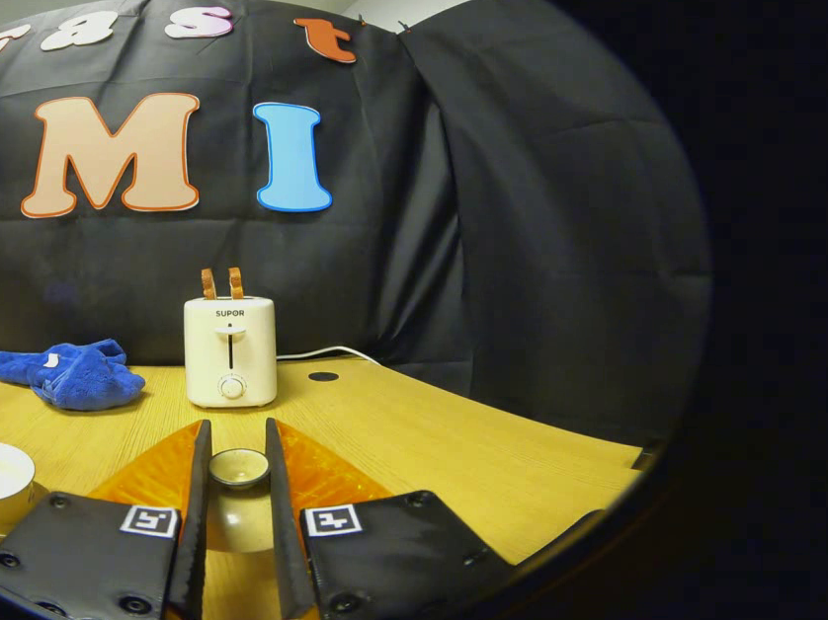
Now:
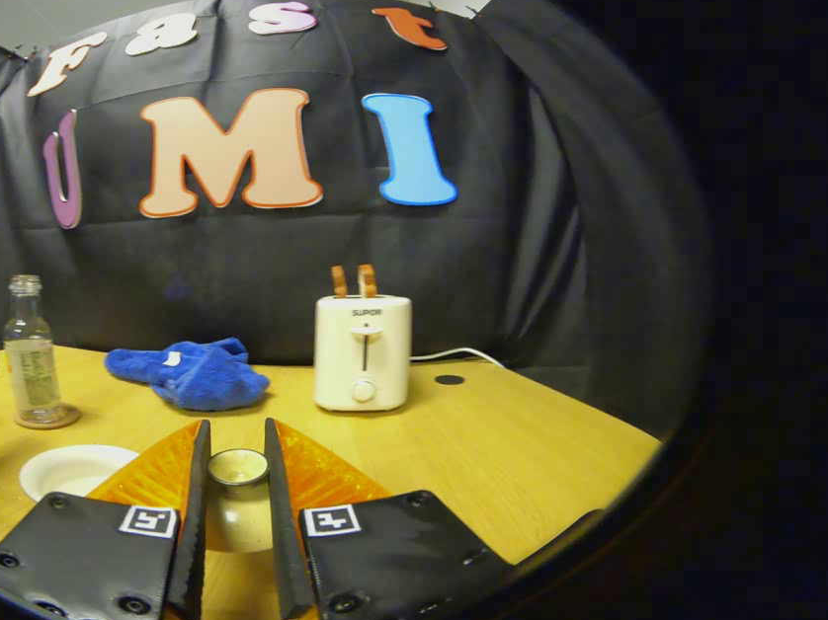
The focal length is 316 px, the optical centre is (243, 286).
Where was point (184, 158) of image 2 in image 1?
[68, 158]
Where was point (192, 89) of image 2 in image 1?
[90, 89]
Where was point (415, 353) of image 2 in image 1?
[284, 352]
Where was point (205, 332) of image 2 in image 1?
[84, 333]
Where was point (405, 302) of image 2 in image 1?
[268, 303]
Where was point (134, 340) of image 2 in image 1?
[13, 342]
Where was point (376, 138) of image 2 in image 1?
[260, 146]
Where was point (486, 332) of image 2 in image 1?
[358, 331]
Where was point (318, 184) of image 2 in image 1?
[196, 188]
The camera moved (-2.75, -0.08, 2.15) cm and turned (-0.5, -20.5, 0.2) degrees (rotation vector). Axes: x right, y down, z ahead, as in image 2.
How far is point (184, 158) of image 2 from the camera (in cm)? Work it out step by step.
In image 1: (68, 158)
Lens distortion: too large to triangulate
Depth by eye ≈ 63.0 cm
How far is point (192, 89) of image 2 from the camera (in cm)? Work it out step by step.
In image 1: (90, 89)
Lens distortion: too large to triangulate
Depth by eye ≈ 61.8 cm
